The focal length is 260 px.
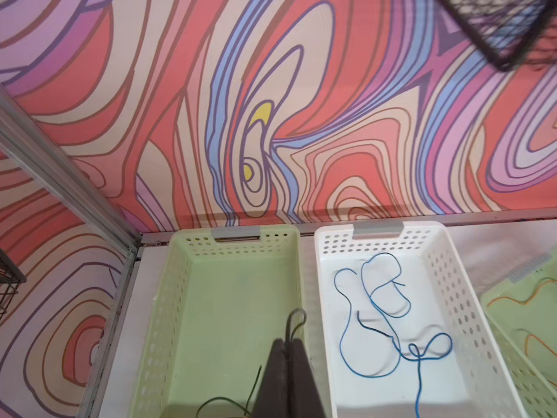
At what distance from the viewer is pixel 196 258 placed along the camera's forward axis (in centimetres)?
46.7

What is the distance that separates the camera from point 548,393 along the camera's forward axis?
0.925 ft

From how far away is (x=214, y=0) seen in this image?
25.4 centimetres

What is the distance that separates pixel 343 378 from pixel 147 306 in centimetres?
33.9

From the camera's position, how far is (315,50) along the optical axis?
292 millimetres

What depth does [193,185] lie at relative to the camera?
17.53 inches

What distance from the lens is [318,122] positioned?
0.362 meters

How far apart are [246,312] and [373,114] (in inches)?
13.59

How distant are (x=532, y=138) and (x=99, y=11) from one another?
0.595 m

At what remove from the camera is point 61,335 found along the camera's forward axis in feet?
1.280

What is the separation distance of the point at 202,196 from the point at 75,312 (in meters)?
0.261

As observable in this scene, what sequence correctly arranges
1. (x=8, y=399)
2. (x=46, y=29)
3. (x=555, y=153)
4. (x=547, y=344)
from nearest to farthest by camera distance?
1. (x=46, y=29)
2. (x=8, y=399)
3. (x=547, y=344)
4. (x=555, y=153)

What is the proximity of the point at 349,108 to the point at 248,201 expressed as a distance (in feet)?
0.768

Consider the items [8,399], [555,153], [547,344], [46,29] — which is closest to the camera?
[46,29]

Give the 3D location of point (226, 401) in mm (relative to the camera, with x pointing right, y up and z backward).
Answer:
(-72, -253, -359)

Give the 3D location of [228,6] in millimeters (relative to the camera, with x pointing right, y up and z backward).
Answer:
(-49, 189, -258)

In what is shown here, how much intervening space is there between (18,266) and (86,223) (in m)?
0.122

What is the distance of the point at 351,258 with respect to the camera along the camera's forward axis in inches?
17.96

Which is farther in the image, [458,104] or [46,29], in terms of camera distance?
[458,104]

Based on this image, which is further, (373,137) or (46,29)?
(373,137)

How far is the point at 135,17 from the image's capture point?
0.262 metres

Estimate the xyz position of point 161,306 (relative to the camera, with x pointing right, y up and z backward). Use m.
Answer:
(-0.168, -0.132, -0.373)

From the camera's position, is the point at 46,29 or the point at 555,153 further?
the point at 555,153
